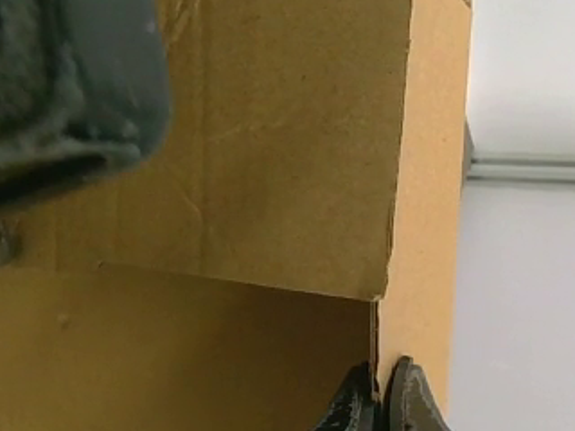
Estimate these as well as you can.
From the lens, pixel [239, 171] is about 13cm away.
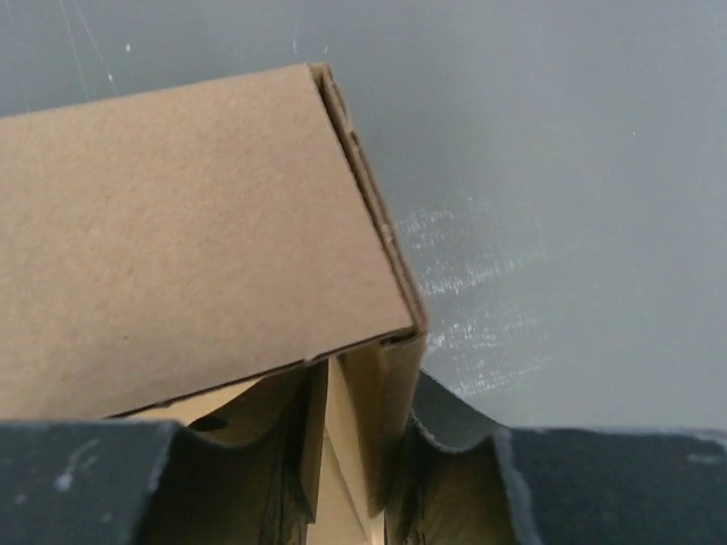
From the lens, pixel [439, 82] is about 22cm away.
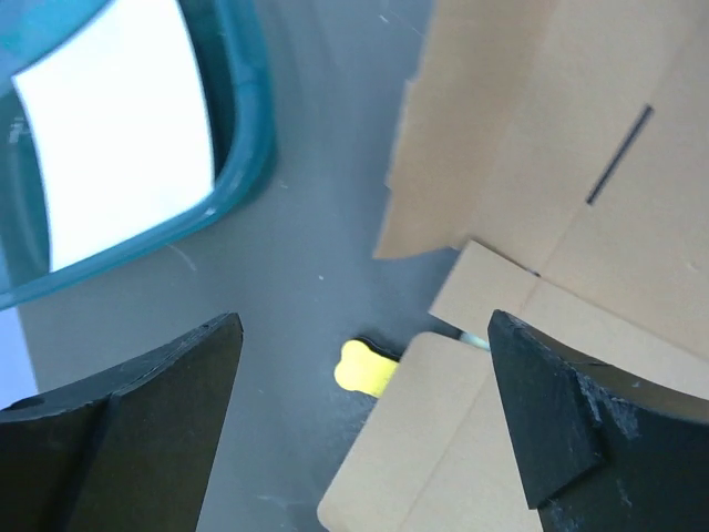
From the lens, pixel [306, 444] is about 36cm away.
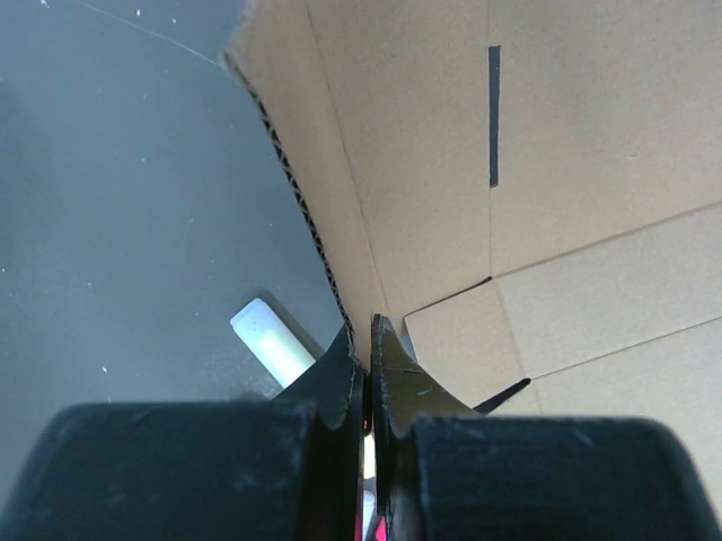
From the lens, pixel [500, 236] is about 22cm away.
